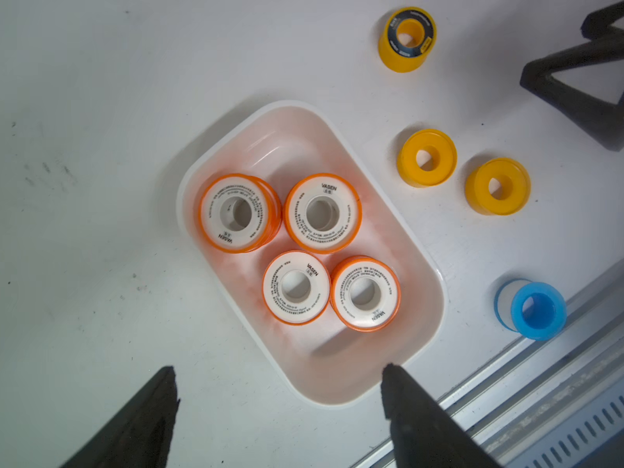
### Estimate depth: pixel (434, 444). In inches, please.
2.7in

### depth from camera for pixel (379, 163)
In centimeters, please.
29.8cm

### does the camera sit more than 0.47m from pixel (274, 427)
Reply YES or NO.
NO

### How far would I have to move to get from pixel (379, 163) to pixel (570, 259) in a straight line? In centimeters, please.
22.6cm

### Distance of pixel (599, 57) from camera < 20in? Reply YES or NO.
YES

